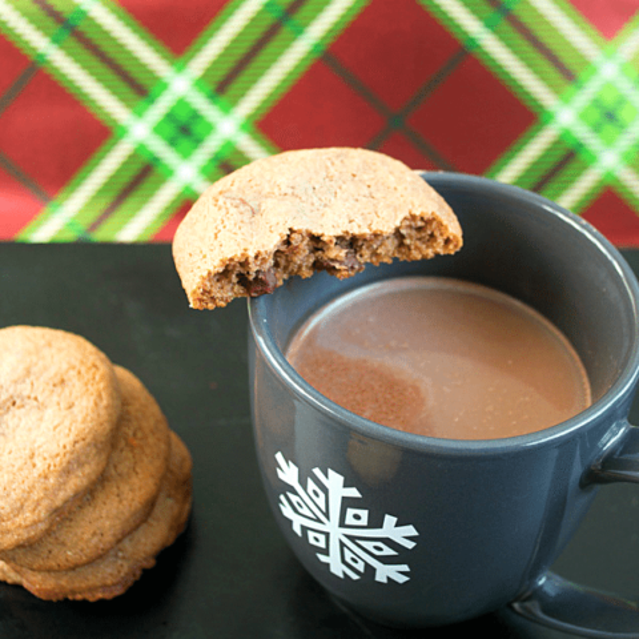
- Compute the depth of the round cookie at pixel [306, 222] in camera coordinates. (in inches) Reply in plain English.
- Approximately 12 in.
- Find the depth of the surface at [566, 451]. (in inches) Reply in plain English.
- Its depth is about 11 in.
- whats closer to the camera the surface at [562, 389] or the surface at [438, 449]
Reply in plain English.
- That would be the surface at [438, 449].
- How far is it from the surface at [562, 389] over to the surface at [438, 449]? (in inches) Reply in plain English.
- About 3 in, straight-line.
